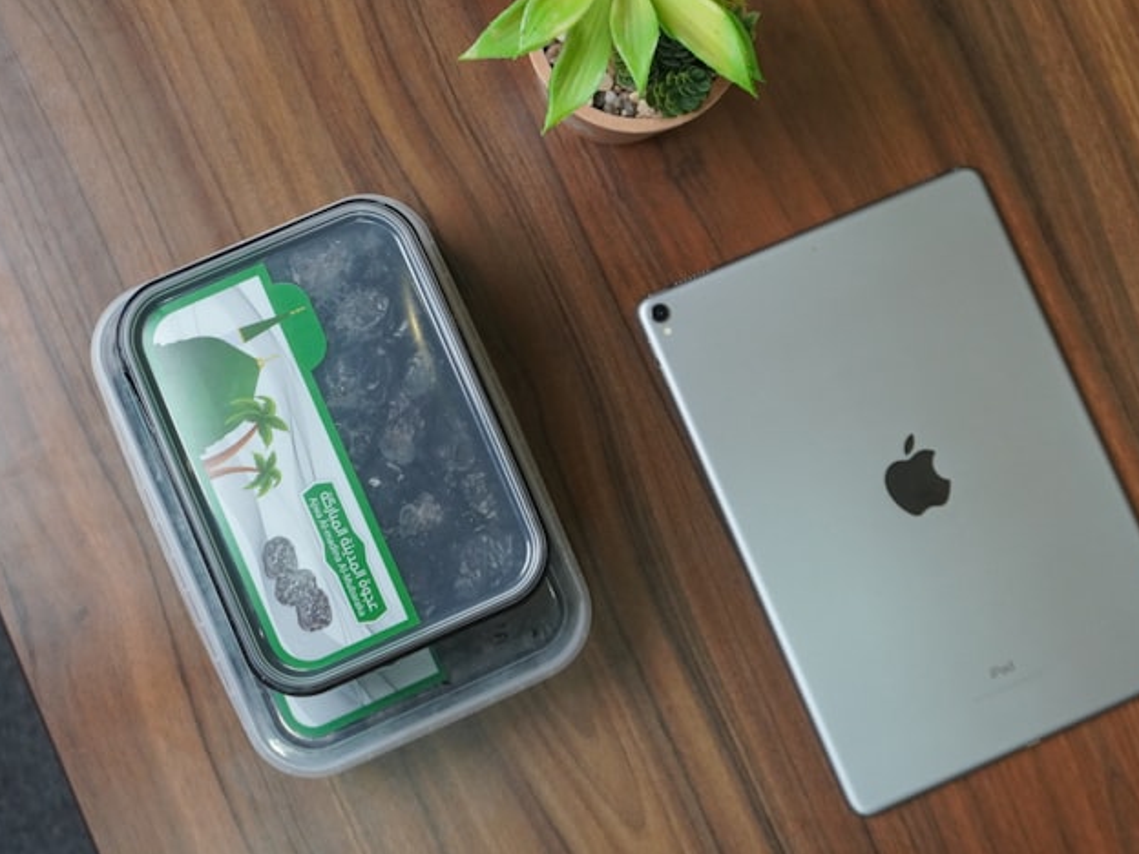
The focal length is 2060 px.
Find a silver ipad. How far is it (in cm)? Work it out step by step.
Position in the image: (913, 488)
Endpoints: (798, 236), (1034, 739)
Span in the image = sqrt((1034 - 798)^2 + (739 - 236)^2) = 556 px
Actual span ≈ 24.8 cm
Depth = focal length * actual span / span in the image = 2060 * 24.8 / 556 = 91.9 cm
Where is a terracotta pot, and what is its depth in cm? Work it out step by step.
Position in the image: (621, 123)
Endpoints: (544, 95), (698, 119)
Span in the image = sqrt((698 - 544)^2 + (119 - 95)^2) = 156 px
Actual span ≈ 6.7 cm
Depth = focal length * actual span / span in the image = 2060 * 6.7 / 156 = 88.5 cm
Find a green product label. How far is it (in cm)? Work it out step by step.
Position in the image: (276, 466)
Endpoints: (203, 287), (349, 652)
Span in the image = sqrt((349 - 203)^2 + (652 - 287)^2) = 393 px
Actual span ≈ 16.3 cm
Depth = focal length * actual span / span in the image = 2060 * 16.3 / 393 = 85.4 cm
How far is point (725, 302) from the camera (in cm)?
92.0
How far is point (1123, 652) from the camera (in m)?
0.92
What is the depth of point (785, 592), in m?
0.91
